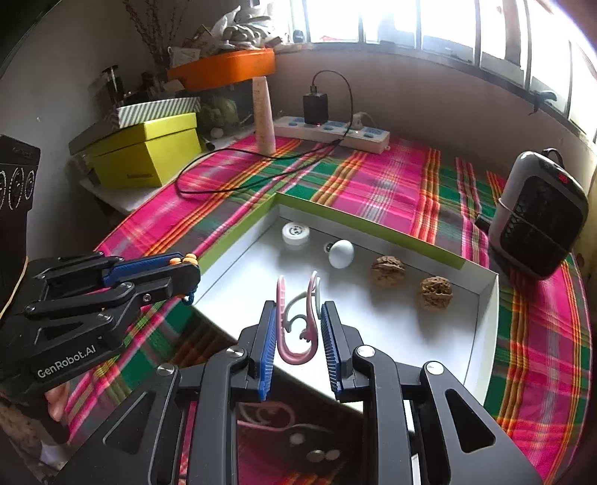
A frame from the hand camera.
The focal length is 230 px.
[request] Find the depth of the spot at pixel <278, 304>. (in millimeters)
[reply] 115 mm
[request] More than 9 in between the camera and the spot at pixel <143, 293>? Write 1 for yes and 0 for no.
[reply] 0
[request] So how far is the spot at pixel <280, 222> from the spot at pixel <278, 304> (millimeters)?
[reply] 153 mm
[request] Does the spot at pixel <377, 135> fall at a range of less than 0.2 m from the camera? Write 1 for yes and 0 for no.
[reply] 0
